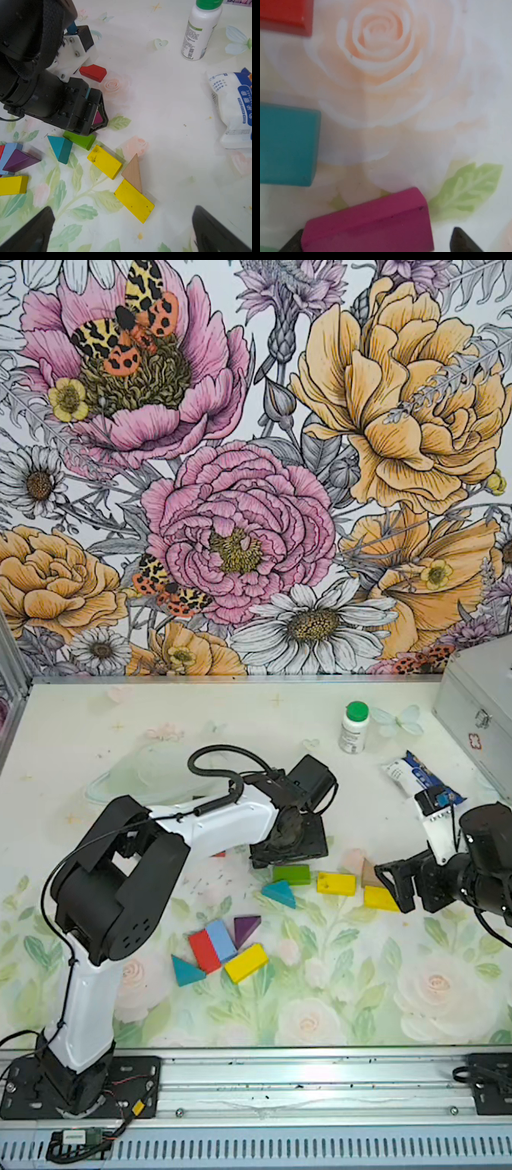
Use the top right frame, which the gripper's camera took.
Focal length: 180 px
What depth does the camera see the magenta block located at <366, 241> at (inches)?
3.4
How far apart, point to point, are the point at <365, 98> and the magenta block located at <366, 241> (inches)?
2.5
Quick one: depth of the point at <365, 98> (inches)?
3.6
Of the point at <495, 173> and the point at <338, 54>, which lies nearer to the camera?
point at <338, 54>
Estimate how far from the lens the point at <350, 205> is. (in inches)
3.8
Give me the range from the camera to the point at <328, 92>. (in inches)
3.4
